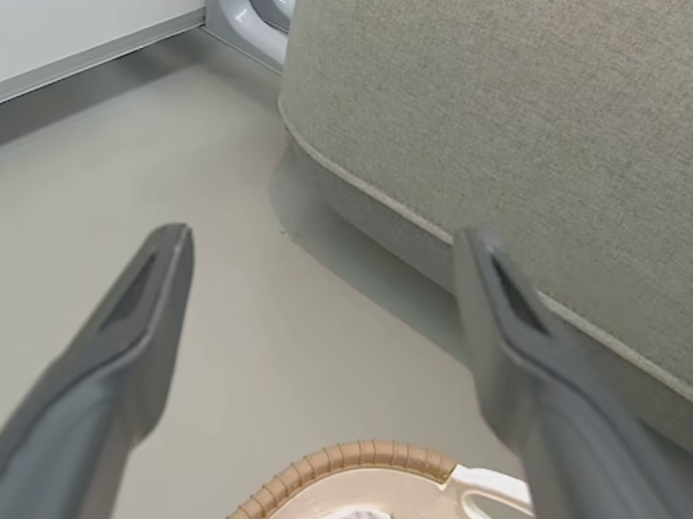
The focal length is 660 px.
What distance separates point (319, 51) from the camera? Roughly 41.1 cm from the viewpoint.
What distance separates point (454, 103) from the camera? Roughly 36.4 cm from the viewpoint.
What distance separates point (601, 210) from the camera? Roughly 34.3 cm from the viewpoint.
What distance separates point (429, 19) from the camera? Roughly 35.3 cm from the viewpoint.
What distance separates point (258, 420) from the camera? Roughly 41.8 cm from the viewpoint.
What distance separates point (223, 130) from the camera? Roughly 61.8 cm from the viewpoint.
